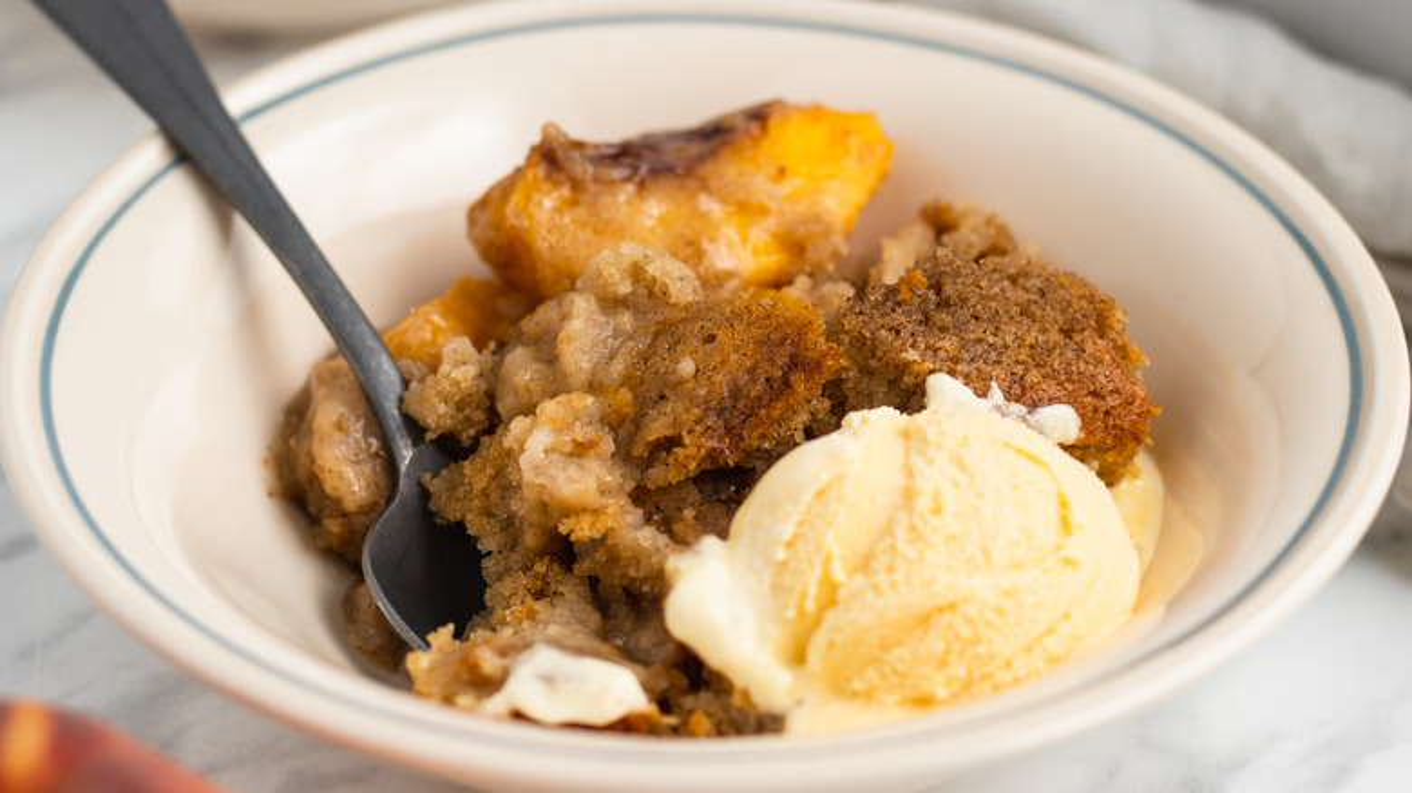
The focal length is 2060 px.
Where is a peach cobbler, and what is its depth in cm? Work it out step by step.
Position in the image: (741, 442)
Opposite edges: (277, 449), (1146, 435)
Apparent size = sqrt((1146 - 277)^2 + (449 - 435)^2) = 869 px
Real size ≈ 11.2 cm
Distance from the camera = focal length * real size / apparent size = 2060 * 11.2 / 869 = 26.6 cm
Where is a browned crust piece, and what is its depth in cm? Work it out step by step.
Position in the image: (1001, 346)
Opposite edges: (846, 306), (1143, 386)
Apparent size = sqrt((1143 - 846)^2 + (386 - 306)^2) = 308 px
Real size ≈ 4.1 cm
Distance from the camera = focal length * real size / apparent size = 2060 * 4.1 / 308 = 27.4 cm
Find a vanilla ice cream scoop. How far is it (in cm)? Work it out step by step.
Position in the image: (906, 567)
Opposite edges: (670, 625), (1116, 513)
Apparent size = sqrt((1116 - 670)^2 + (625 - 513)^2) = 460 px
Real size ≈ 5.4 cm
Distance from the camera = focal length * real size / apparent size = 2060 * 5.4 / 460 = 24.2 cm
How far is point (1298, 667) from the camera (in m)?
0.286
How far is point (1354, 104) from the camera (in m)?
0.337
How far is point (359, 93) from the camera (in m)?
0.321
